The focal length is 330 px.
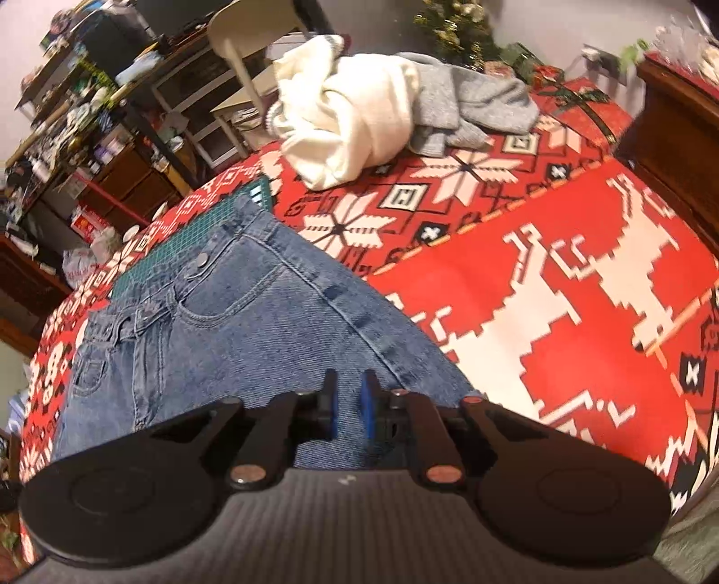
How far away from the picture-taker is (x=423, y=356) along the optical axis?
0.626ft

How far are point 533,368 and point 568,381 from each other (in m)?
0.02

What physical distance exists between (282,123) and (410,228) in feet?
0.65

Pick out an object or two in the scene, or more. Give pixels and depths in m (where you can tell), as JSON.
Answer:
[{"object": "green cutting mat", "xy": [180, 243], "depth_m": 0.397}, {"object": "wooden cabinet", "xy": [674, 135]}, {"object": "cream garment", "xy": [351, 117], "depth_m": 0.251}, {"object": "jeans", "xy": [252, 333], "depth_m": 0.247}, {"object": "grey garment", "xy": [468, 108], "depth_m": 0.271}]

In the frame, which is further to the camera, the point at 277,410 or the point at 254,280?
the point at 254,280

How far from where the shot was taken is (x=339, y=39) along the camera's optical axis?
0.29 m

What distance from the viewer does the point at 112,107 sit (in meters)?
1.13

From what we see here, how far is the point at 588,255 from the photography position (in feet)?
0.59

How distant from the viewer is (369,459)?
16.9 centimetres

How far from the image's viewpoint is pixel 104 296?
43.4cm

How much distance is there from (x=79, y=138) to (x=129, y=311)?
1.61 meters

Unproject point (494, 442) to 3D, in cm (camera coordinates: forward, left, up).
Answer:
(6.2, -3.2, -3.2)

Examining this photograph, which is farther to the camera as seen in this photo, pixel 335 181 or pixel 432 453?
pixel 335 181

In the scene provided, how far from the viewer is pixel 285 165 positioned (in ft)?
1.29

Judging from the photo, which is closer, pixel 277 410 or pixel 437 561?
pixel 437 561

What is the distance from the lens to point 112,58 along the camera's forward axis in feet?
3.11

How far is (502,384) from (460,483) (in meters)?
0.13

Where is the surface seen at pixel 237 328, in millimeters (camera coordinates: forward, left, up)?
(255, 86, -26)
